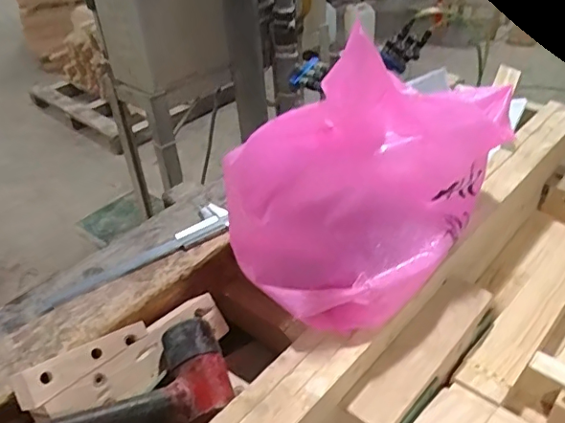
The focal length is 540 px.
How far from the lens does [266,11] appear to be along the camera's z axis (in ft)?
3.912

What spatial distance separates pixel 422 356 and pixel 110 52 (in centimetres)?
95.3

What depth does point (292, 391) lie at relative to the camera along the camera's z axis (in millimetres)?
448

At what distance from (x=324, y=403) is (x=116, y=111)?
3.528ft

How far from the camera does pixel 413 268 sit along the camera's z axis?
51.1cm

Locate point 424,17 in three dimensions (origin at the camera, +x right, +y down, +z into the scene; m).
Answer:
(0.374, -0.511, 1.413)

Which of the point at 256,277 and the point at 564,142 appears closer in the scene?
the point at 256,277

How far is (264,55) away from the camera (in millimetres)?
1338

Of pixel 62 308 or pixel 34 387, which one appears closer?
pixel 34 387

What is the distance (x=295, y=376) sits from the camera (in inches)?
18.12

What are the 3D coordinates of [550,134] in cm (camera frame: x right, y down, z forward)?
(38.3, -11.0, 76.9)

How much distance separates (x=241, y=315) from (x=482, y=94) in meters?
0.375

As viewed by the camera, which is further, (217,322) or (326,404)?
(217,322)

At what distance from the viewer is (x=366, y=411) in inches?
18.44

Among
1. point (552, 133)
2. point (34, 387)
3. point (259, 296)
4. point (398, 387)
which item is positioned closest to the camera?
point (34, 387)

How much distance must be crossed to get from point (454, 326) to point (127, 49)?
34.98 inches

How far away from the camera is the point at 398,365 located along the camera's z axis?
507 mm

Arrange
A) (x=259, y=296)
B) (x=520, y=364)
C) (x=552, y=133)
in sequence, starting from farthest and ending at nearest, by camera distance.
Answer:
(x=552, y=133)
(x=259, y=296)
(x=520, y=364)

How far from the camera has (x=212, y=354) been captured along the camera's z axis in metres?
0.463

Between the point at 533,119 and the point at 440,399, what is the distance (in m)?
0.491

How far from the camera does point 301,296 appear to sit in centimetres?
48.2

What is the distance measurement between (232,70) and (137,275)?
0.862m

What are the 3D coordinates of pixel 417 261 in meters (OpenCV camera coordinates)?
(0.129, 0.048, 0.515)
